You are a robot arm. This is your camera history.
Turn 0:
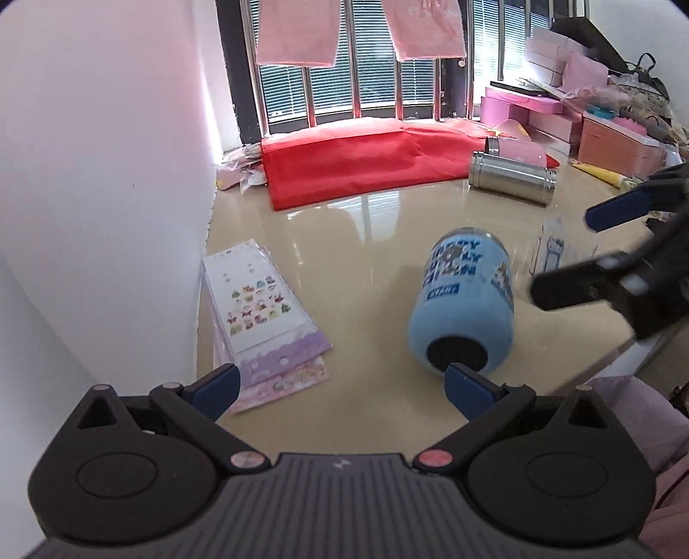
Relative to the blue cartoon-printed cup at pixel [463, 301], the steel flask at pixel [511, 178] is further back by 25.0 centimetres.
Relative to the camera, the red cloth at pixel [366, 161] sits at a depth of 58.7 centimetres.
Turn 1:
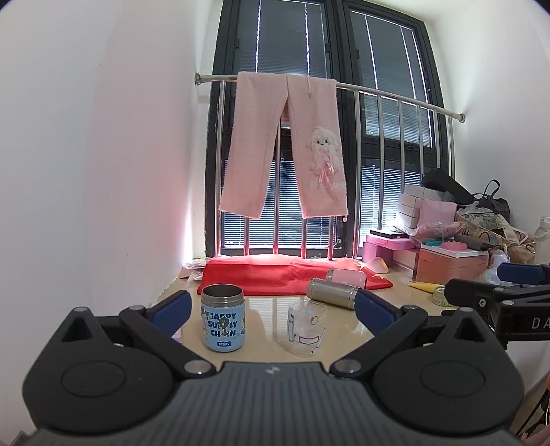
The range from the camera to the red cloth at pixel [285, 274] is 89.3 centimetres.
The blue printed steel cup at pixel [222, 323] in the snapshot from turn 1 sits 42.1 centimetres from the camera.
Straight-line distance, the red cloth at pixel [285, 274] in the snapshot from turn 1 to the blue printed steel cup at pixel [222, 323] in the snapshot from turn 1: 48.9 centimetres.
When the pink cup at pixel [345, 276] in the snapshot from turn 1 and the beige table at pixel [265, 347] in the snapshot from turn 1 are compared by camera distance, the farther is the pink cup.
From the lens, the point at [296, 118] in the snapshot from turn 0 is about 84.1 centimetres away.
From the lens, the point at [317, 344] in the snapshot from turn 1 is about 42.8 centimetres away.
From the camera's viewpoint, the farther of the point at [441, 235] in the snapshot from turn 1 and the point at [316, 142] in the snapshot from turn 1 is the point at [316, 142] in the snapshot from turn 1.
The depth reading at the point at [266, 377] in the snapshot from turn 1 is 5.6 centimetres.
